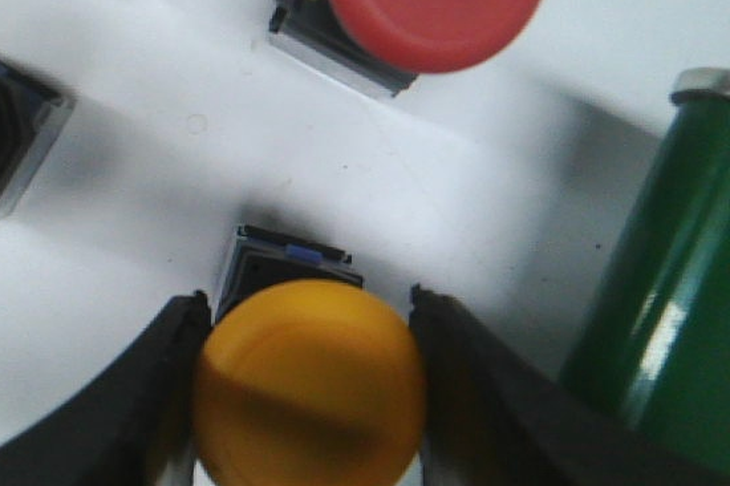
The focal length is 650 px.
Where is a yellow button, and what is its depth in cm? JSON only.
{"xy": [309, 387], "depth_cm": 9.9}
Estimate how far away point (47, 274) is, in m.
0.175
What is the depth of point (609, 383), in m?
0.131
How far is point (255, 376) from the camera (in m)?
0.099
